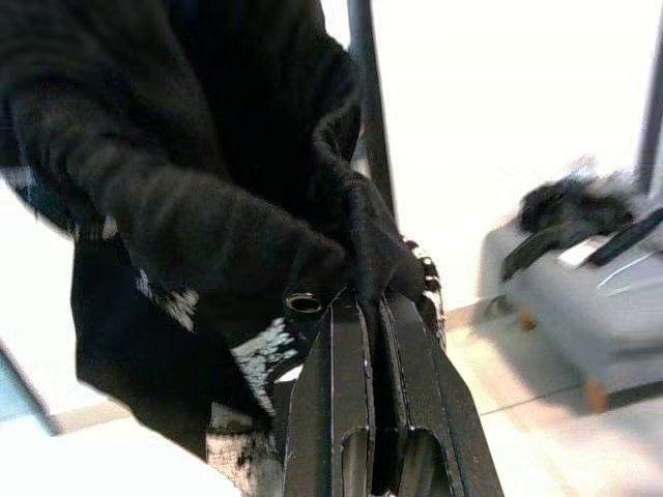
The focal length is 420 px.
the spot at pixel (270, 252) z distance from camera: 0.105 m.
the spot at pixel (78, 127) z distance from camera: 0.124 m.
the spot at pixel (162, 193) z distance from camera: 0.116 m.
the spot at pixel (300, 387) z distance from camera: 0.072 m.
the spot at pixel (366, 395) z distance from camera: 0.069 m.
